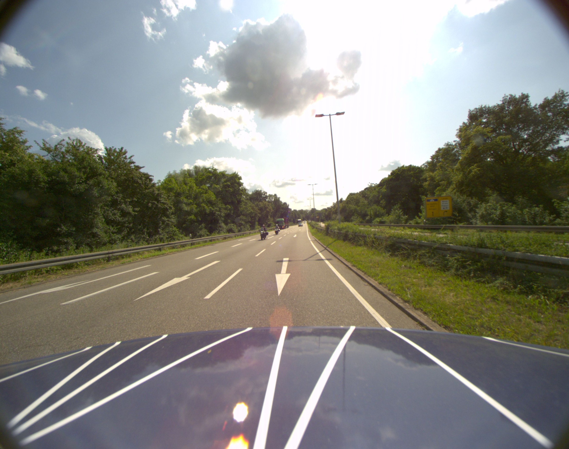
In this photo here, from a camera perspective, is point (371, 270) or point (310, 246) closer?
point (371, 270)

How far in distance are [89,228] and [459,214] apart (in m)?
32.7

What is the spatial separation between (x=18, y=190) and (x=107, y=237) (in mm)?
4291

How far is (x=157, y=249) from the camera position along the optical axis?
44.3 ft

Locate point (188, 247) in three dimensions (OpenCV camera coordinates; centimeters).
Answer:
(-870, 187, 1783)

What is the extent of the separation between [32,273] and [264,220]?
57.9 m

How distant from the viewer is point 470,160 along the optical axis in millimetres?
24537

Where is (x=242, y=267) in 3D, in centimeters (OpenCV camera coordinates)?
(-175, 167, 810)

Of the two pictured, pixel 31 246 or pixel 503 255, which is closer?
pixel 503 255

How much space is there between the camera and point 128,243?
52.4 ft

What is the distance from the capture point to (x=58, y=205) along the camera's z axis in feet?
40.4

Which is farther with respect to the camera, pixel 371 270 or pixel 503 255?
pixel 371 270

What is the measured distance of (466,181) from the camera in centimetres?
2427

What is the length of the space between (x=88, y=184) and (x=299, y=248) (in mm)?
13106

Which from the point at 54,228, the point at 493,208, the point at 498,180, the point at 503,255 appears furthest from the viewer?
the point at 498,180

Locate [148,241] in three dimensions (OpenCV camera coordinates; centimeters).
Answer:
(-1210, 125, 1756)

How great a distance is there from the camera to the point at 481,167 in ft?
74.3

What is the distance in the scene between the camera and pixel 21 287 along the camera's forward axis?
670cm

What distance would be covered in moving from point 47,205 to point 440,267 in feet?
56.4

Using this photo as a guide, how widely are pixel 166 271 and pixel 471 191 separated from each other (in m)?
31.9

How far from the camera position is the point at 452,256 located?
4940 millimetres

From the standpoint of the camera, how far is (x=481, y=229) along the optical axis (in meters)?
15.3

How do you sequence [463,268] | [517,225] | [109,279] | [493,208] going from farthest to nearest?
[493,208]
[517,225]
[109,279]
[463,268]
